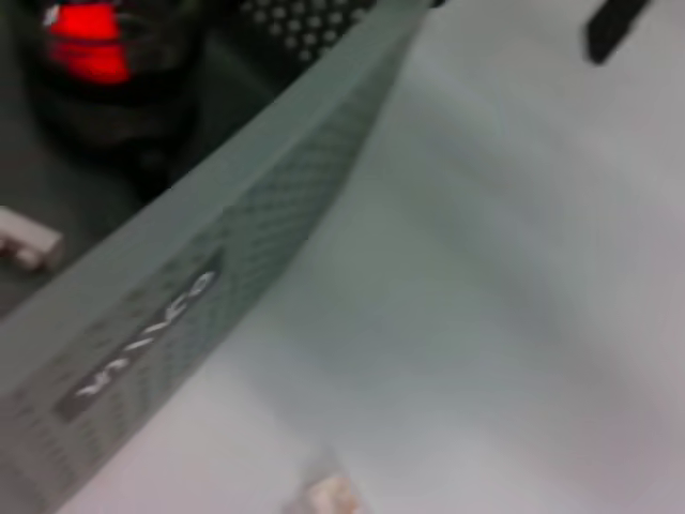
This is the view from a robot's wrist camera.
(1) Estimate how far point 666,271 lies from point 52,353 in the physical scene.
Solution: 34.4 centimetres
(2) the depth at point 192,135?
Solution: 31.9 centimetres
(3) Point 249,480 and point 455,119: distance?
Solution: 23.3 centimetres
(4) Taking 10 centimetres as the threshold, is point 249,480 beyond it from the camera?
Solution: yes
(5) distance from camera to point 455,119?
Solution: 38.1 centimetres
(6) Depth check: which is nearer the camera, point 112,45 or point 52,353?
Solution: point 52,353
